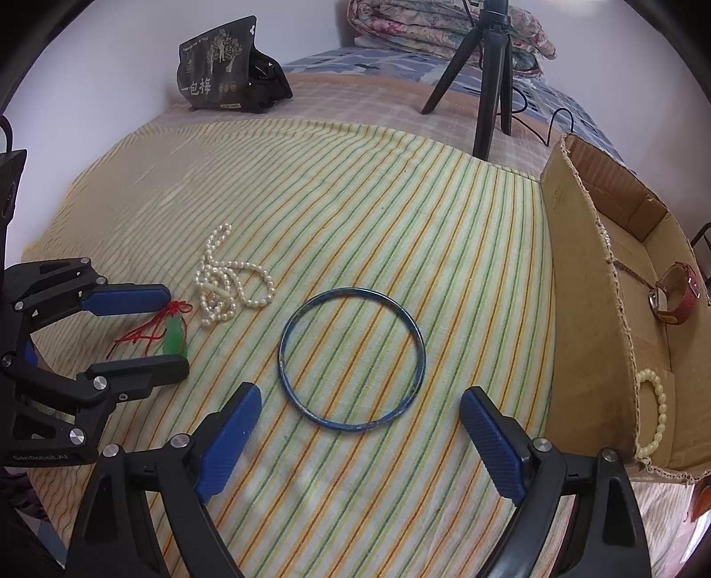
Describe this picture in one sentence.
Black robot grippers with blue pads reach over a striped cloth holding a blue ring, a string of pearly beads and a green pendant on red cord, with an open box holding more jewelry to the right.
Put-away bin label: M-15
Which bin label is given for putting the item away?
Bin M-15
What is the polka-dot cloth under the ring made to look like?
The cloth isn't polka-dot; it has stripes.
At what distance from the camera does the cardboard box at pixel (577,276) appear? In centimetres, please.
10.8 centimetres
How distant is the cardboard box at pixel (577,276) from the spot at (306,483)? In centimetres, please.
16.6 centimetres
Which of these is closer to the viewer: the spot at (375,222) or the spot at (334,355)?
the spot at (334,355)
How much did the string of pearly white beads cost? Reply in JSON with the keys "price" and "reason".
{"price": null, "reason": "The photo doesn't show what the beads cost."}
